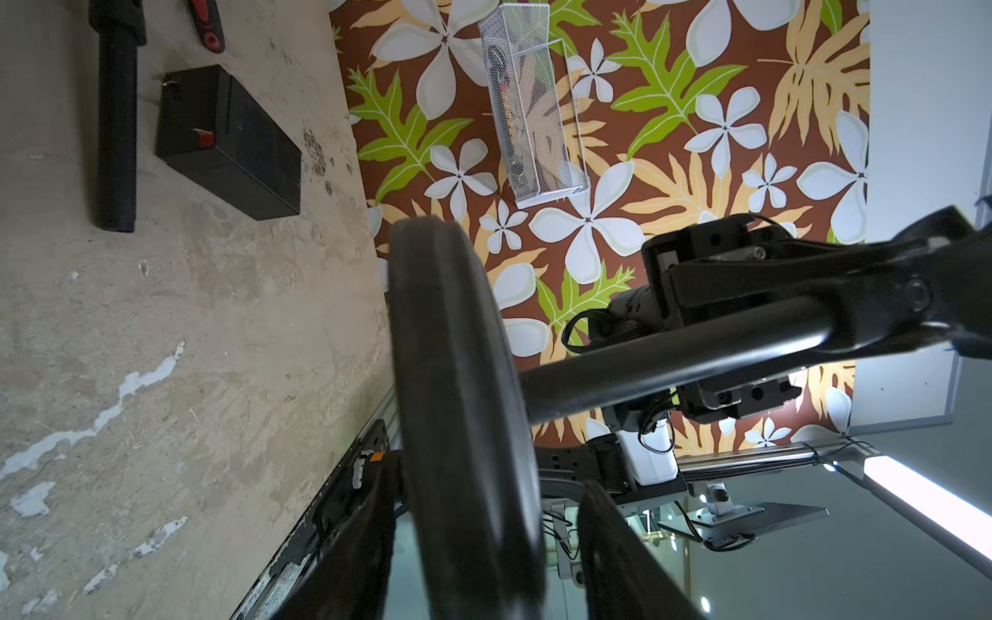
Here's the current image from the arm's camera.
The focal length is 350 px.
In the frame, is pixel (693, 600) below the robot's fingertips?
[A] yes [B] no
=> [A]
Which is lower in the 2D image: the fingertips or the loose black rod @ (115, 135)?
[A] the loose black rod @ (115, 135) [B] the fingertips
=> [B]
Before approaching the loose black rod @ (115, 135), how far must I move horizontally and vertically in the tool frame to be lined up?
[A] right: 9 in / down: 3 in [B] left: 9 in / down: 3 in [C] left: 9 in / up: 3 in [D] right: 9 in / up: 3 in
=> [C]
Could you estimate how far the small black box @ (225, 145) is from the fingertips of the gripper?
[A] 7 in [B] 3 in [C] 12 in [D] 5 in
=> [C]
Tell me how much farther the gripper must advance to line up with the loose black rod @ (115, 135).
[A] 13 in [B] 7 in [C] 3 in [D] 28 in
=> [B]
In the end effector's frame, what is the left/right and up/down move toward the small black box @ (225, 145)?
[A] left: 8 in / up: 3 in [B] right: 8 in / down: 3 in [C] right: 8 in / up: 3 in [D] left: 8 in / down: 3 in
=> [A]
